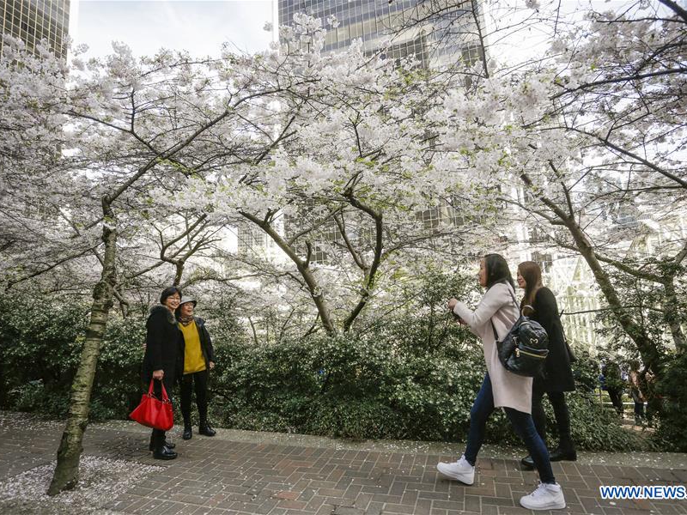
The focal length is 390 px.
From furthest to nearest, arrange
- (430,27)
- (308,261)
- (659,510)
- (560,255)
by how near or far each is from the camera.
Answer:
1. (560,255)
2. (308,261)
3. (430,27)
4. (659,510)

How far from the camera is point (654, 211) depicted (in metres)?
6.98

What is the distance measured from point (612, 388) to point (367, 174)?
3.94 m

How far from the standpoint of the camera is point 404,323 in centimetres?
536

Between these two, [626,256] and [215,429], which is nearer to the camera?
[215,429]

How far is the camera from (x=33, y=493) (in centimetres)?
321

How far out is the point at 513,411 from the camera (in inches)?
111

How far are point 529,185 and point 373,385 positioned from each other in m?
3.58

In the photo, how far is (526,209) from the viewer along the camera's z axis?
6.31 metres

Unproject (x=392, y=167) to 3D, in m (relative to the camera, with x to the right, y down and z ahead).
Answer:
(0.65, -1.19, 5.14)

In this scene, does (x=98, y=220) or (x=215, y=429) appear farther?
(x=98, y=220)

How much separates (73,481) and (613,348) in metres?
5.74

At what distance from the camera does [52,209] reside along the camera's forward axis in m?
7.94

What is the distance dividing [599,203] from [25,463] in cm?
878

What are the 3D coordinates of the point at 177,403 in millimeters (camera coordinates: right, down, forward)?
(-2366, 2087, 5553)

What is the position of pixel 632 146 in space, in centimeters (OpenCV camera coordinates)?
(421, -162, 558)

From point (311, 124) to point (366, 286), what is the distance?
93.7 inches

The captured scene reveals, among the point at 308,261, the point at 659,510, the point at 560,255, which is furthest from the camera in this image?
the point at 560,255

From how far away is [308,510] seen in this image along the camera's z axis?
9.30 ft

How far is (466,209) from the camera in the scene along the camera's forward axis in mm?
6293

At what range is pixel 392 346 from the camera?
17.1ft

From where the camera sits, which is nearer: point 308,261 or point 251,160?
point 251,160

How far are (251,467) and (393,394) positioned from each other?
5.38 ft
